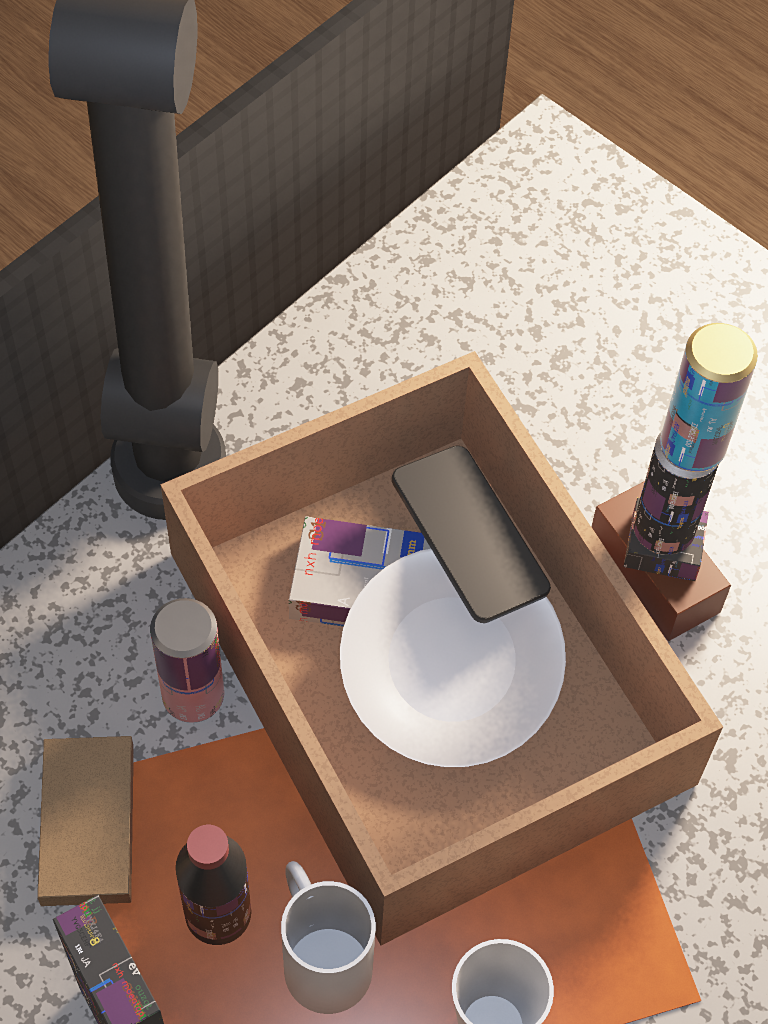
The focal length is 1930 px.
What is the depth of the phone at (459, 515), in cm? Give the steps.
True span ≈ 15.7 cm
Opposite edges: (425, 457), (516, 609)
Span in pixels = sqrt((516 - 425)^2 + (609 - 457)^2) = 177 px
Distance from the camera = focal length * true span / span in pixels = 1930 * 15.7 / 177 = 171.2 cm
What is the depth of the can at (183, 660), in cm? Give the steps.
True span ≈ 5.2 cm
Opposite edges: (156, 666), (219, 654)
Span in pixels = sqrt((219 - 156)^2 + (666 - 654)^2) = 64 px
Distance from the camera = focal length * true span / span in pixels = 1930 * 5.2 / 64 = 156.8 cm
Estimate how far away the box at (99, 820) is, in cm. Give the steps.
True span ≈ 7.4 cm
Opposite edges: (40, 820), (132, 821)
Span in pixels = sqrt((132 - 40)^2 + (821 - 820)^2) = 92 px
Distance from the camera = focal length * true span / span in pixels = 1930 * 7.4 / 92 = 155.2 cm
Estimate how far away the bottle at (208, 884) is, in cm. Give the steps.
True span ≈ 5.1 cm
Opposite edges: (179, 888), (247, 881)
Span in pixels = sqrt((247 - 179)^2 + (888 - 881)^2) = 68 px
Distance from the camera = focal length * true span / span in pixels = 1930 * 5.1 / 68 = 144.8 cm
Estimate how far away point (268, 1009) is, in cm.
150.7
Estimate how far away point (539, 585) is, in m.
1.617
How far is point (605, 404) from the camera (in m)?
1.802
